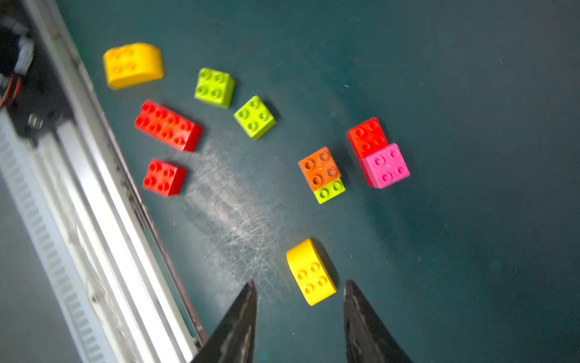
Hey, how would you shift the orange-brown studded square brick near (x=319, y=168) so it ends up where the lime green brick near (x=214, y=89) is? Use the camera's left/right, up/down and forward/back. Measure in cm. -> 11.7 to the left, 8.4 up, 1.5 forward
Does the pink square measure narrower than 2 centimetres? -> no
In the photo, is the yellow brick near (x=307, y=267) further right or further left than the lime green brick near (x=214, y=89)? -> right
In image coordinates, is the pink square located right or left of the lime green brick near (x=214, y=89)? -> right
Toward the pink square, does the lime green brick near (x=214, y=89) need to move up or down in the image? -> down
Does the orange-brown studded square brick near (x=319, y=168) have a width above 2 centimetres? -> yes
Which way in the image, up or down, should the robot move the yellow brick near (x=307, y=267) to put it at the orange-brown studded square brick near (x=319, y=168)? -> up
